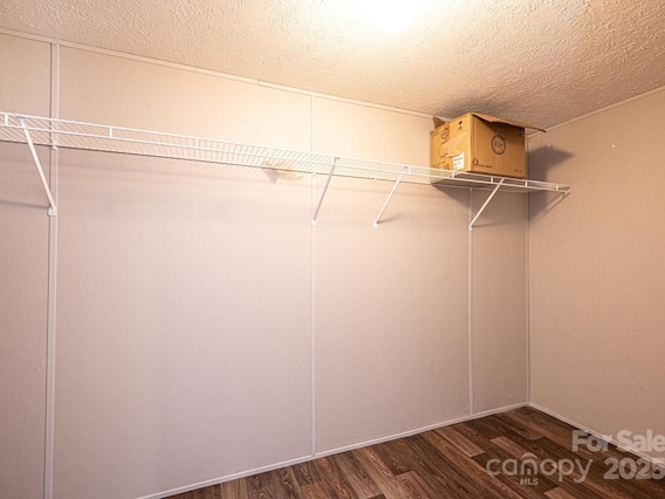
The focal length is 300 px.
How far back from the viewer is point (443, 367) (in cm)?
204

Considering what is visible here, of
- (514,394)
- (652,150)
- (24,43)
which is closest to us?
(24,43)

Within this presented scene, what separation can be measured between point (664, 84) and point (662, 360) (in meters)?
1.50

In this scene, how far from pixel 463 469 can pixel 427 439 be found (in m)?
0.27

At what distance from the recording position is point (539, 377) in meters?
2.31

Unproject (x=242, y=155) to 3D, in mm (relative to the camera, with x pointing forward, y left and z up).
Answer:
(1440, 444, 462)

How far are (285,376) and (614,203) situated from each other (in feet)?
7.38

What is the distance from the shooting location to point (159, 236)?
138cm

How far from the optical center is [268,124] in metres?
1.61

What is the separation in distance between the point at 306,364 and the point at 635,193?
217cm

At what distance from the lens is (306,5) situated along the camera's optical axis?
110 cm

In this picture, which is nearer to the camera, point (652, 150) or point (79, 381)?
point (79, 381)

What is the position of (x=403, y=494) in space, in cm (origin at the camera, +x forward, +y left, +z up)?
(147, -34, -120)

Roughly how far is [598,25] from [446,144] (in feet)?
2.49

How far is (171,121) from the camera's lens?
1.41 metres

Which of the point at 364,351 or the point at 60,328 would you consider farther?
the point at 364,351

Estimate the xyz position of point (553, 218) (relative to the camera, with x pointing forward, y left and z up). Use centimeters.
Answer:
(223, -159, 22)

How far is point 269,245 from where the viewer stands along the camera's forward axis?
1.59m

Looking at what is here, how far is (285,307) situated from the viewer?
1.62 m

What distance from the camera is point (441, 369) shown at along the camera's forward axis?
204 cm

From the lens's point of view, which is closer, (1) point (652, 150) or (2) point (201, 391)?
(2) point (201, 391)

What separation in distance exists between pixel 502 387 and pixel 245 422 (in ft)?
6.08

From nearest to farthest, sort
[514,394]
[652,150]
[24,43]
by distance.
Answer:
[24,43] < [652,150] < [514,394]
